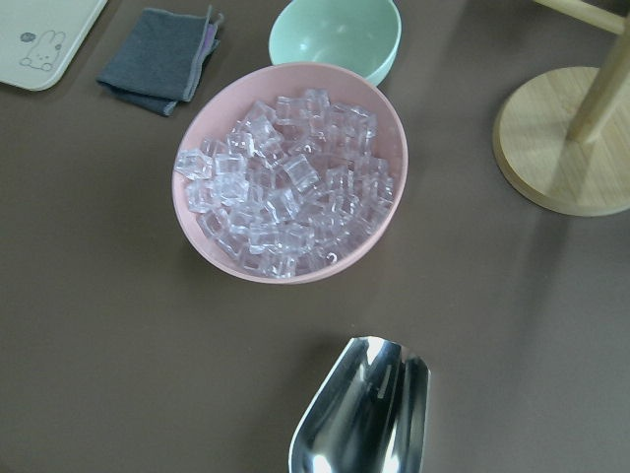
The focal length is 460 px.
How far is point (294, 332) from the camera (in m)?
0.410
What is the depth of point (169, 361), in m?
0.426
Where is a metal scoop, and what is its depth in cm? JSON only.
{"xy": [361, 424], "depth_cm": 35.2}
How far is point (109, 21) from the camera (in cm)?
60.1
